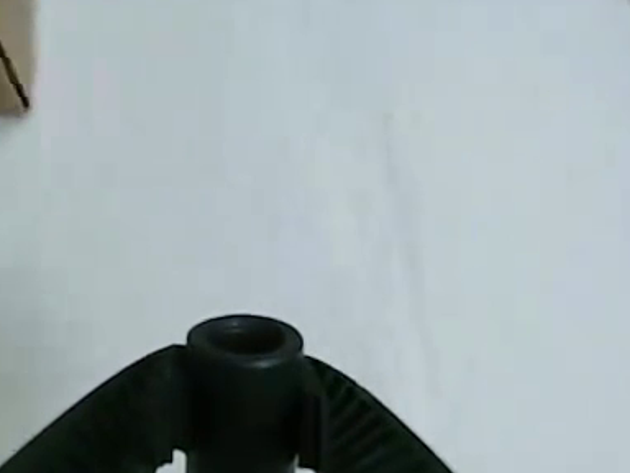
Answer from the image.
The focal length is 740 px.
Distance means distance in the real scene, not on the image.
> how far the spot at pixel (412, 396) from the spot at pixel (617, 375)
3.1 in
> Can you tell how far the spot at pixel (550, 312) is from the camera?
11.3 in
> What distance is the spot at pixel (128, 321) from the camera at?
10.5 in
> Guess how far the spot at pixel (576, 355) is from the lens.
11.1 in
